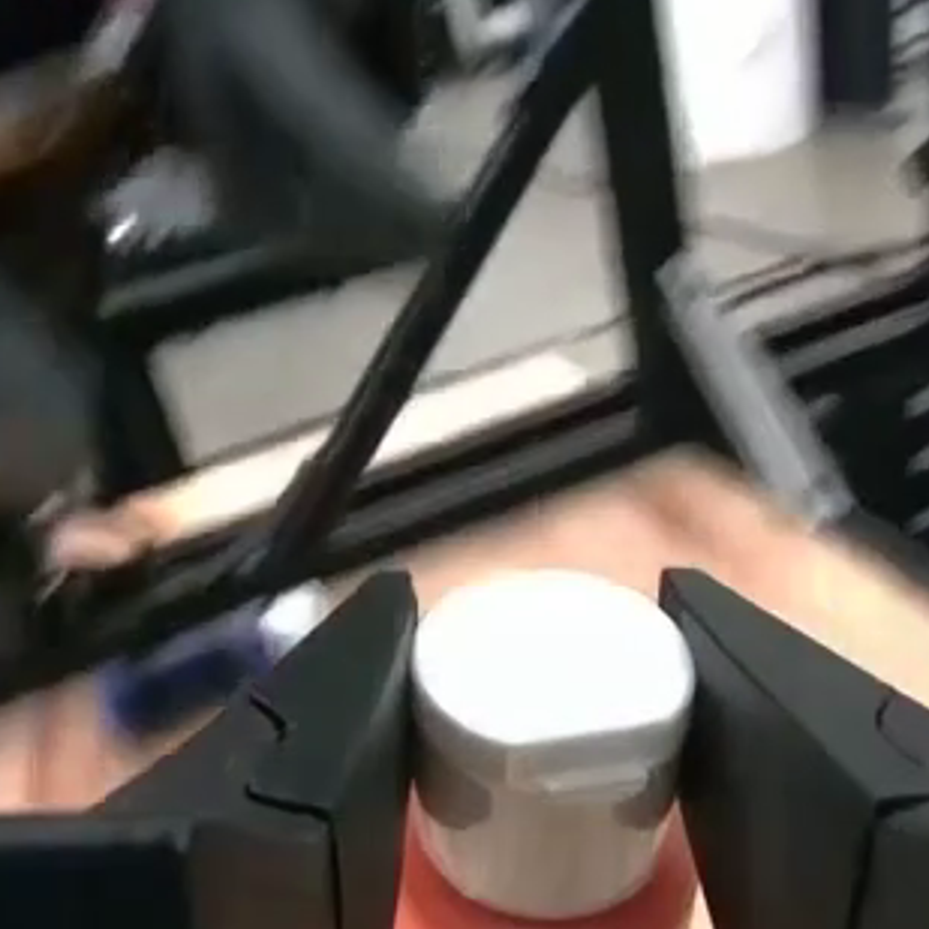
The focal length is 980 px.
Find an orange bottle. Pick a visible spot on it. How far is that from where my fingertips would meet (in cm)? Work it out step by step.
Where the fingertips would meet: at (540, 609), depth: about 11.0 cm
Orange bottle: at (545, 864), depth: about 8.3 cm
Ahead = object depth - fingertip depth = 8.3 - 11.0 = -2.7 cm
Right of the fingertips: about -0.2 cm
Down from the fingertips: about 1.7 cm
Total distance = sqrt(ahead^2 + right^2 + down^2) = sqrt((-2.7)^2 + (-0.2)^2 + 1.7^2) = 3.2 cm
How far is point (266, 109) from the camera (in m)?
0.139
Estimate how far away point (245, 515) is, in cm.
54.2
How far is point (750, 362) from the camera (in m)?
0.478
